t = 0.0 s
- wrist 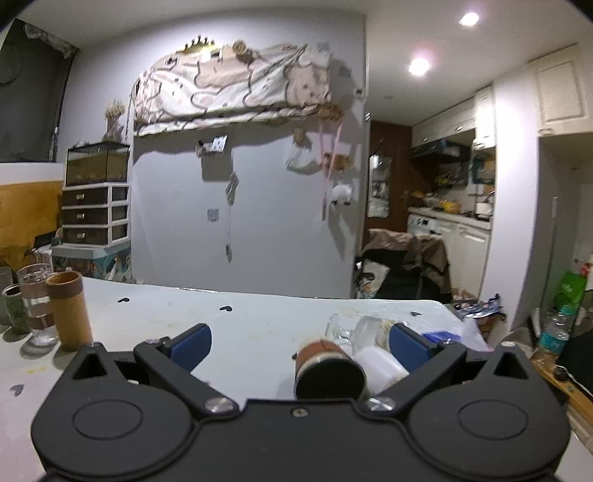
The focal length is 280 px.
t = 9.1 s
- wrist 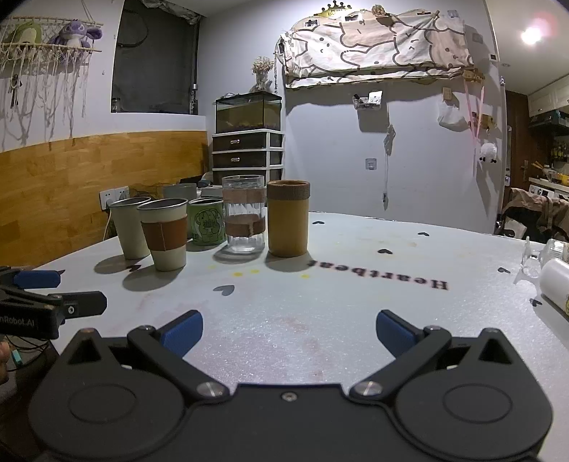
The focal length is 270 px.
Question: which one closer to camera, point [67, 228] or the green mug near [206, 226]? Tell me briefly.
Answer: The green mug near [206, 226], I think.

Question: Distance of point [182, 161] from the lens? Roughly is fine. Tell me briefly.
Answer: I'd say 1.5 meters.

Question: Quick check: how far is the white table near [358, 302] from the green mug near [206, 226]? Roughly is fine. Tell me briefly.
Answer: It comes to 0.3 meters.

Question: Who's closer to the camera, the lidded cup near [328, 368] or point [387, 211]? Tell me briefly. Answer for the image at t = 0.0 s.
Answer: The lidded cup near [328, 368].

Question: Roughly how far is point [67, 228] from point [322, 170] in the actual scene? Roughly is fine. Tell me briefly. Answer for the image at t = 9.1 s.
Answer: About 1.2 meters, straight-line.

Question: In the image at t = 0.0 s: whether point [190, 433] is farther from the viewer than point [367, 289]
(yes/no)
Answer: No.

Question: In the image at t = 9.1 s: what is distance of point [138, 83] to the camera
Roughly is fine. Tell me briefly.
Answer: Its depth is about 1.1 meters.

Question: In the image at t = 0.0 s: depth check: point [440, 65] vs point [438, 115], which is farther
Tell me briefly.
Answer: I'd go with point [438, 115].

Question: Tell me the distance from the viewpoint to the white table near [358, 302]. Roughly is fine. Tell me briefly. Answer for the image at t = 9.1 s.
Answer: The camera is 0.3 meters from the white table near [358, 302].

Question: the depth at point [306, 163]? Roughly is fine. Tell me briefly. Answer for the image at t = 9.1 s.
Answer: Point [306, 163] sits about 1.4 meters away.

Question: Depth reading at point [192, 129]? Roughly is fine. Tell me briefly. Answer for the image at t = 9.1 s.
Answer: The depth is 1.5 meters.

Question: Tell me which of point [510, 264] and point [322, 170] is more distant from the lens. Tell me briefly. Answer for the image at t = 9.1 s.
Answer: The farther one is point [322, 170].

